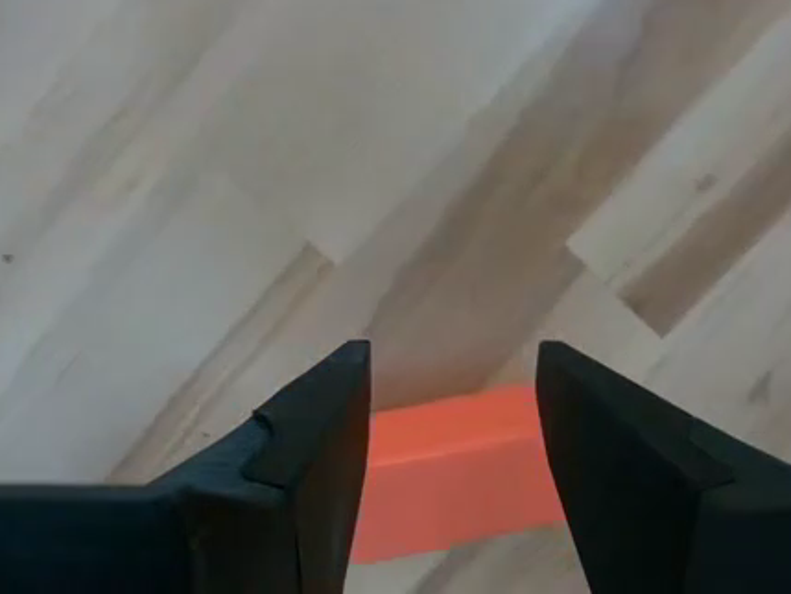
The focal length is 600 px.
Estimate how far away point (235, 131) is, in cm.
16.1
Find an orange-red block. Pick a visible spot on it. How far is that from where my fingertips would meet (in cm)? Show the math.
Where the fingertips would meet: pixel (465, 372), depth ~ 11.0 cm
Orange-red block: pixel (452, 473), depth ~ 16.0 cm
Ahead = object depth - fingertip depth = 16.0 - 11.0 = 5.0 cm
Right of the fingertips ~ 0.1 cm
Down from the fingertips ~ 3.6 cm
Distance = sqrt(ahead**2 + right**2 + down**2) = sqrt(5.0**2 + 0.1**2 + 3.6**2) = 6.2 cm
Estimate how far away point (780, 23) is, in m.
0.16
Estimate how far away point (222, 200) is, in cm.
16.5
